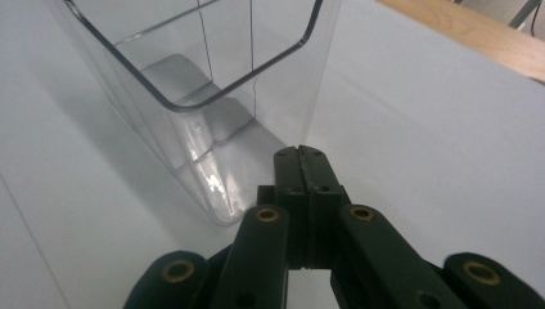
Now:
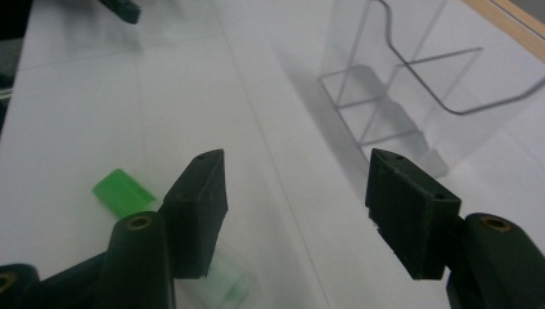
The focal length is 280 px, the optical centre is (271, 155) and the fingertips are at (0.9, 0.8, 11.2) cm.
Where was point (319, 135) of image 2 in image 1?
[114, 179]
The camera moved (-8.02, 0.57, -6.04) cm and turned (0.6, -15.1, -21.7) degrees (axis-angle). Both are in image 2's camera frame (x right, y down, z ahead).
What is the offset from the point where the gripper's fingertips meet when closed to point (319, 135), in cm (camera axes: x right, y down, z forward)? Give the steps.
In image 1: (114, 179)
Lens distortion: small
Corrected for the turn = (114, 179) rotated by (-0.6, 15.1, 21.7) degrees = (200, 139)
Parallax in x = 200 − 319 = -119 px
Pixels from centre = 200 − 271 = -71 px
Depth = (focal length × move right − pixels from centre × move ahead) ÷ parallax = (280 × (-8.02) − (-71) × (-6.04)) ÷ (-119) = (-2245.6 − 428.84) ÷ (-119) = -2674.44 ÷ (-119) = 22.5 cm
Right of the camera = (x − centre x) × depth ÷ focal length = (319 − 271) × 22.5 ÷ 280 = 3.9 cm
Down from the camera = (y − centre y) × depth ÷ focal length = (135 − 155) × 22.5 ÷ 280 = -1.6 cm
From the fingertips = (right, down, depth) − fingertips = (3.9, -1.6, 22.5) − (0.9, 0.8, 11.2) = (3.0, -2.4, 11.3) cm
Would closing now pinch that exact spot? no
